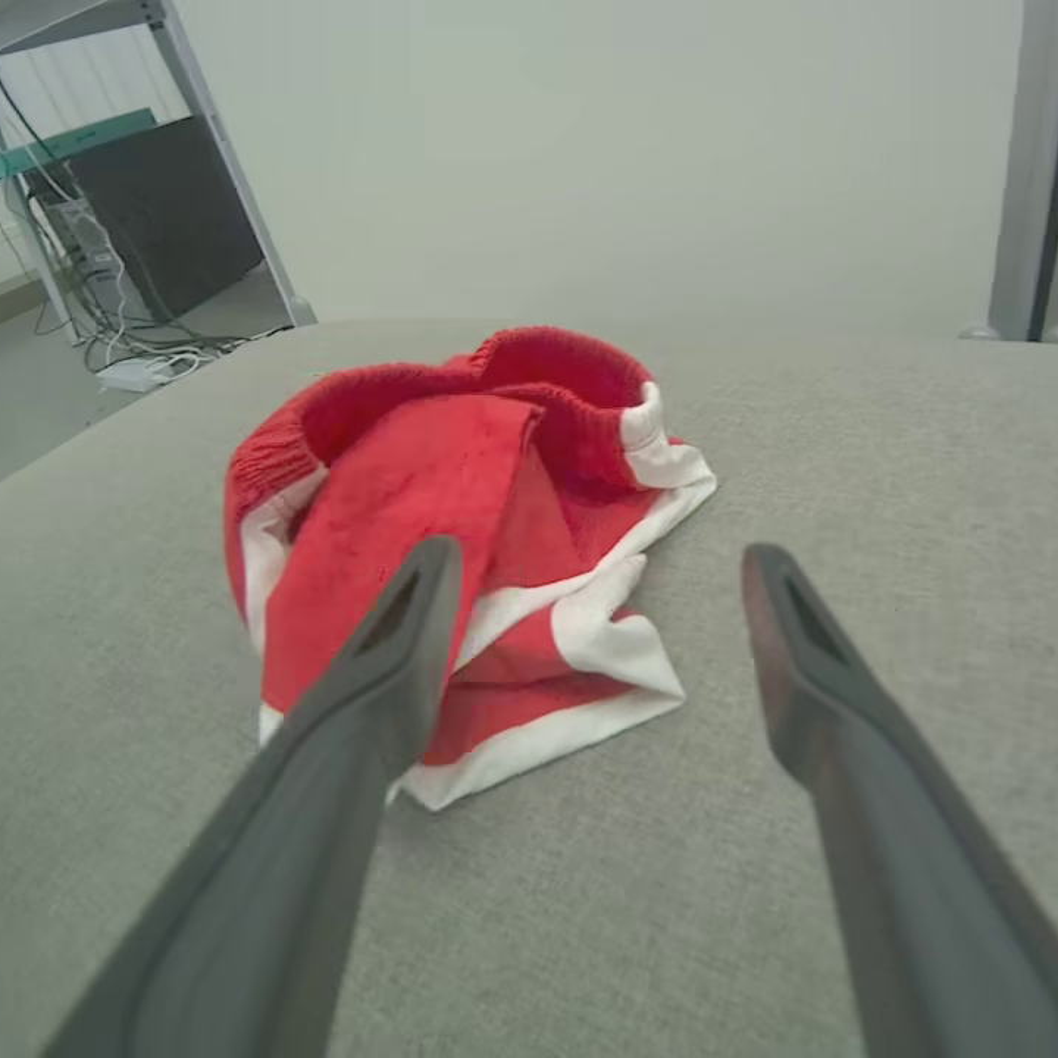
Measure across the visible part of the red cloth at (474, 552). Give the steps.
Actual size ≈ 13.5 cm
Edges: (428, 367), (528, 769)
Size in pixels = √((528 - 428)² + (769 - 367)²) = 414 px
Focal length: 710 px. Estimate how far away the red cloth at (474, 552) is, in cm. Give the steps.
Distance from the camera = focal length · actual size / size in pixels = 710 · 13.5 / 414 = 23.2 cm
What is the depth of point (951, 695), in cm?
19.8
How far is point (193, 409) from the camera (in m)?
0.49
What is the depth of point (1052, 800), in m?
0.17
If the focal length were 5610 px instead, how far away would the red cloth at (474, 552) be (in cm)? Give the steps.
Distance from the camera = focal length · actual size / size in pixels = 5610 · 13.5 / 414 = 182.9 cm
